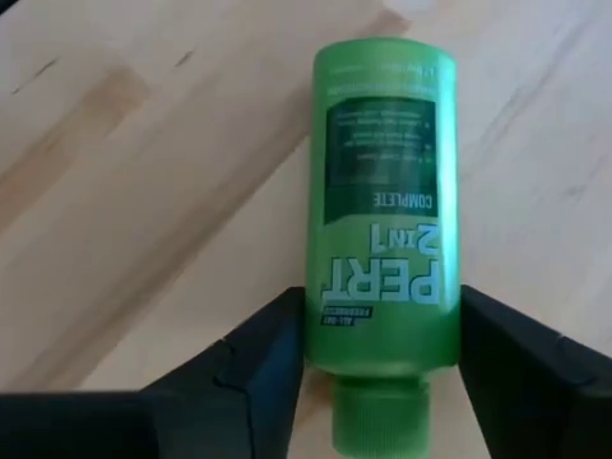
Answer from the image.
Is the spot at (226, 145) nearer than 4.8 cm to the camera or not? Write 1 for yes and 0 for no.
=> 0
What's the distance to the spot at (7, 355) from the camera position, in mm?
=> The spot at (7, 355) is at a depth of 106 mm.
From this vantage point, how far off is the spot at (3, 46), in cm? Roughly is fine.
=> The camera is separated from the spot at (3, 46) by 12 cm.
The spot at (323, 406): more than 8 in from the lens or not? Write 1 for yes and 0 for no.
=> 0
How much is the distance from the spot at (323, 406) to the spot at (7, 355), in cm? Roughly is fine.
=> The distance of the spot at (323, 406) from the spot at (7, 355) is about 8 cm.
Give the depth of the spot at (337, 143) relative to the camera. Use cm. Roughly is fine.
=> From the lens, the spot at (337, 143) is about 9 cm away.
